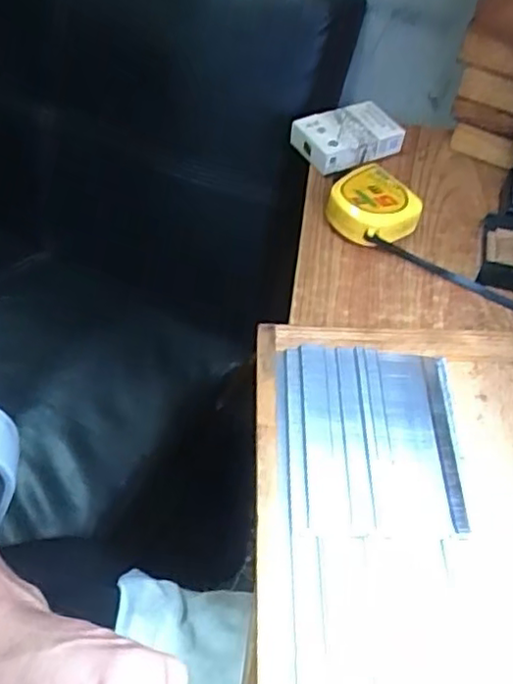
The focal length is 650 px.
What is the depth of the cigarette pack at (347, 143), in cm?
58.8
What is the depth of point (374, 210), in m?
0.505
